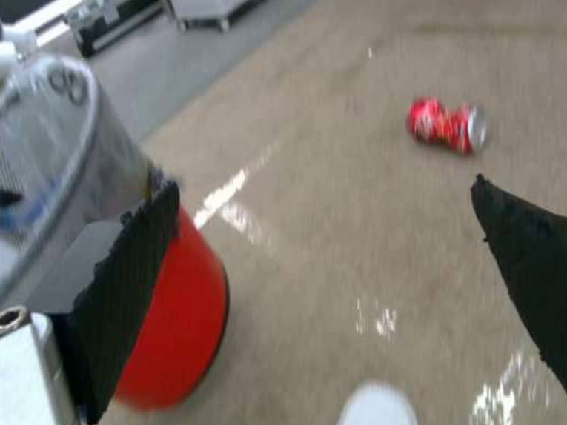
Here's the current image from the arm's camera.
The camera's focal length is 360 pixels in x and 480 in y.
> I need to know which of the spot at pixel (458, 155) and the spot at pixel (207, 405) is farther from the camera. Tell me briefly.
That would be the spot at pixel (458, 155).
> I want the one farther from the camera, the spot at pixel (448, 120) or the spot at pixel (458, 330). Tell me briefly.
I think the spot at pixel (448, 120).
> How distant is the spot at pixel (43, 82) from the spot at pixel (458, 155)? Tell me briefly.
Looks like 22.8 in.
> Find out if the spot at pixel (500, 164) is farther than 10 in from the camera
yes
